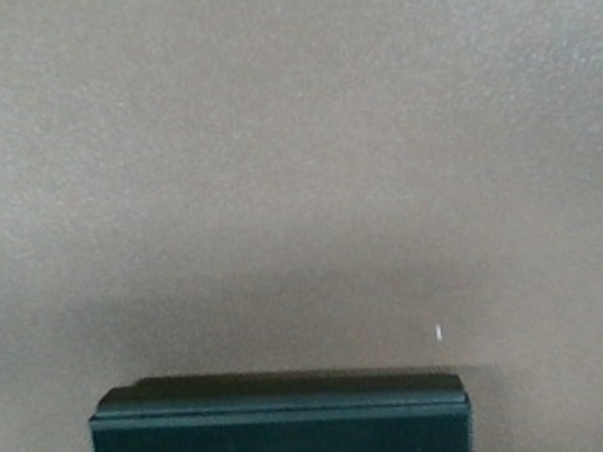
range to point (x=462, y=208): 5.6 inches
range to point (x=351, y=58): 5.6 inches
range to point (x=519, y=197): 5.5 inches
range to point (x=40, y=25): 5.8 inches
